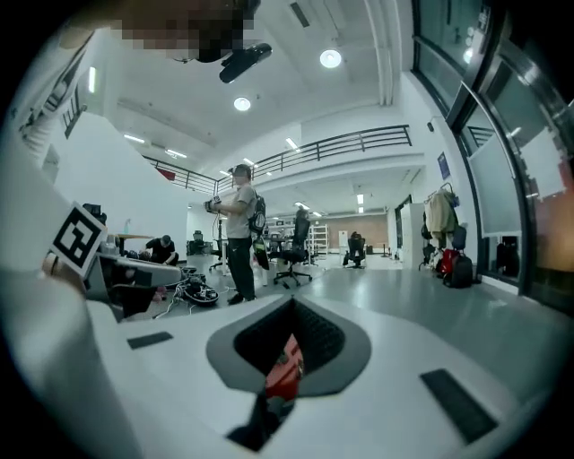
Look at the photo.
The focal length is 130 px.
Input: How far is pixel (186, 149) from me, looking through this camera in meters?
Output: 6.20m, roughly.
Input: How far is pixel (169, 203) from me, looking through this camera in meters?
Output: 3.32m, roughly.
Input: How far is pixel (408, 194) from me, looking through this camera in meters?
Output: 4.42m, roughly.
